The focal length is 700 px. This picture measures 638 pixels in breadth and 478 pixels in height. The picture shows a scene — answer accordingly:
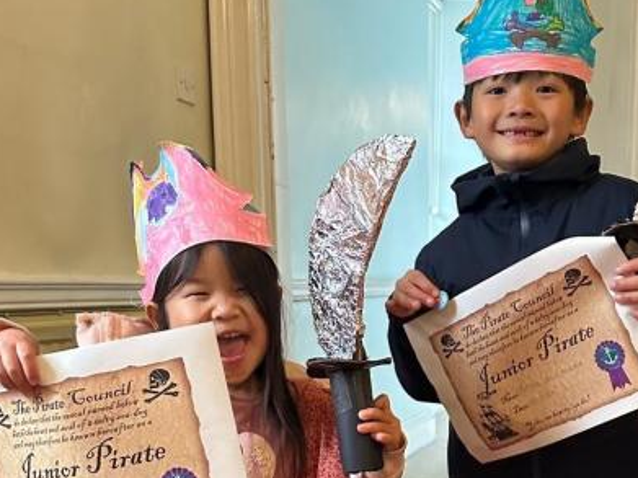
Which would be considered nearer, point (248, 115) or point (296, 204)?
point (248, 115)

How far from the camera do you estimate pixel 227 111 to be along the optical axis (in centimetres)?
163

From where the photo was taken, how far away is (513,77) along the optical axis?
2.77 ft

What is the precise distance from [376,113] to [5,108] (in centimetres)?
175

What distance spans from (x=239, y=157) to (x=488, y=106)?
2.91 ft

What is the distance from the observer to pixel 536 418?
74cm

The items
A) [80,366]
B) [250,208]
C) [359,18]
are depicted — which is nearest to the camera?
[80,366]

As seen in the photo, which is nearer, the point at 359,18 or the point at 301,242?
the point at 301,242

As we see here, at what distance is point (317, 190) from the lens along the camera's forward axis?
2.17 metres

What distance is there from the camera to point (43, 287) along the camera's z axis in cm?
114

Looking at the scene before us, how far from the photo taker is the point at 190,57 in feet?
5.16

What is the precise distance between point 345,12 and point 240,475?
1.97 metres

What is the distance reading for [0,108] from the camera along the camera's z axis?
42.4 inches

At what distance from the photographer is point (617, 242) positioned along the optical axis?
673 mm

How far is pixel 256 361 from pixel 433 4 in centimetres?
353

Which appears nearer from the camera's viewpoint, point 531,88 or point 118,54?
point 531,88

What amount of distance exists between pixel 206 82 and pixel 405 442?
1.14 metres

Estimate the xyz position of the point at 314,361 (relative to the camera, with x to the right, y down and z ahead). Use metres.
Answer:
(0.00, 0.12, 0.66)

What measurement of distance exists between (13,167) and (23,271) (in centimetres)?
16

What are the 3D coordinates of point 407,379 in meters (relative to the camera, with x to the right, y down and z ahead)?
(0.11, 0.18, 0.88)

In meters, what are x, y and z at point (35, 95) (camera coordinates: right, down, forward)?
(-0.44, -0.22, 1.14)

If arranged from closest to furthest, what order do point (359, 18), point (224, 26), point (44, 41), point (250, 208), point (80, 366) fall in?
point (80, 366), point (250, 208), point (44, 41), point (224, 26), point (359, 18)

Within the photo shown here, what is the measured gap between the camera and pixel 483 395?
762mm
